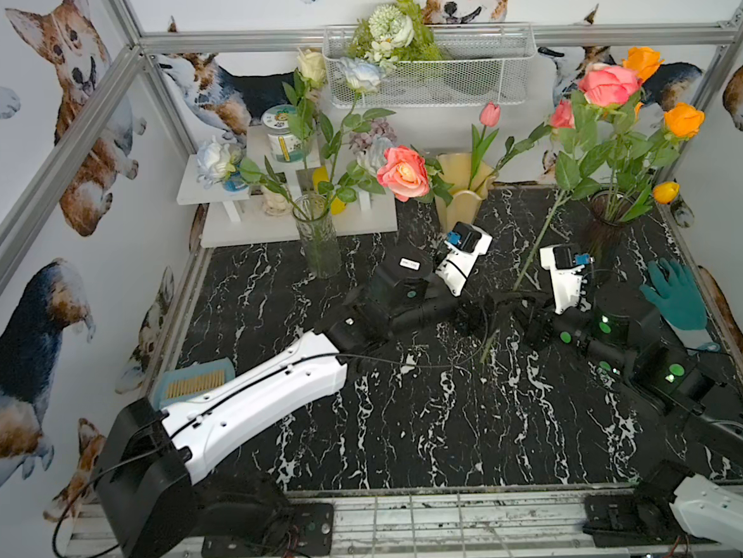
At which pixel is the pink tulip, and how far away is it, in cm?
(489, 115), 90.5 cm
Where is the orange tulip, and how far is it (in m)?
(664, 193), 0.807 m
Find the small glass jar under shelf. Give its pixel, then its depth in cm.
(272, 205), 118.0 cm
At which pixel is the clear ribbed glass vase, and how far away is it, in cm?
(323, 255), 101.1 cm
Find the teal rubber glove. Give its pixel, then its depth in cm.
(674, 287), 103.1 cm
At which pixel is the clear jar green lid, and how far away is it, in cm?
(282, 143), 93.4 cm
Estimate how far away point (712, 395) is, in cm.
52.5
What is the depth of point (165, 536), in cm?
42.6
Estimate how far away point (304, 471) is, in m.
0.814
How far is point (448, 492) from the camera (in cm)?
80.3
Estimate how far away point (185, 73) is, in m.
1.009
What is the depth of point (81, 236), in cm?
78.4
